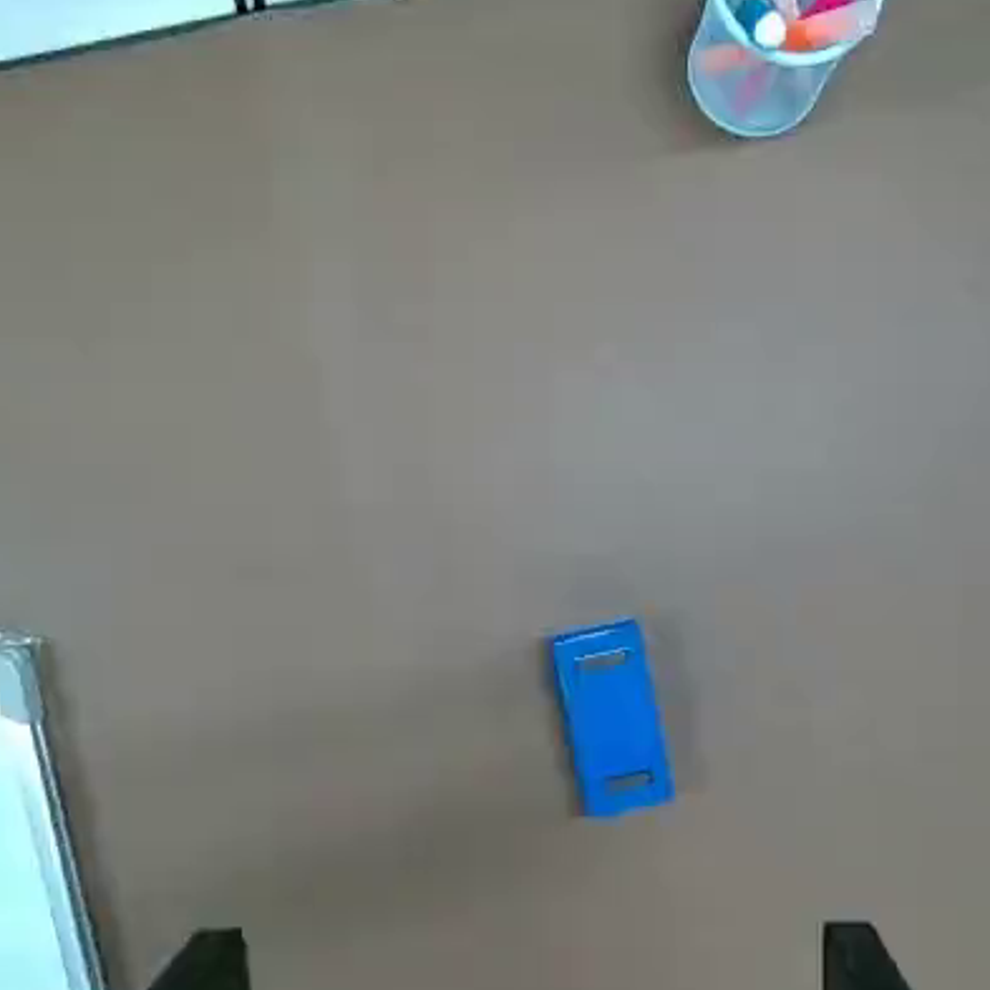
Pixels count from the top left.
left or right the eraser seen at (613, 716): Right
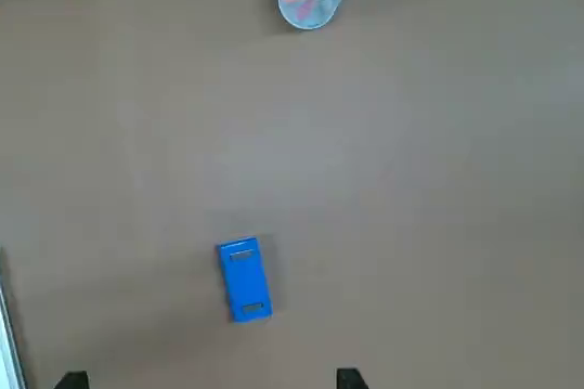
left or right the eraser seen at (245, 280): Right
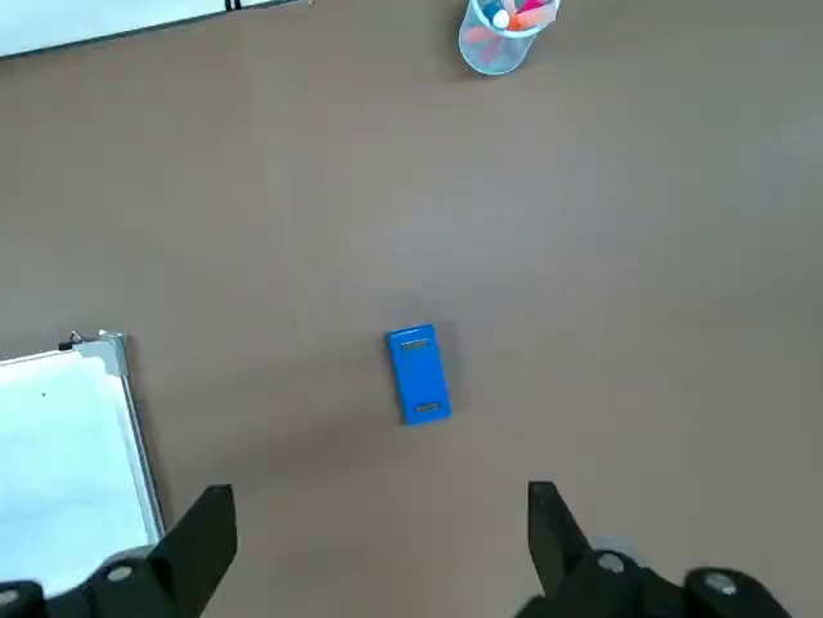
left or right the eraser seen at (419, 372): Right
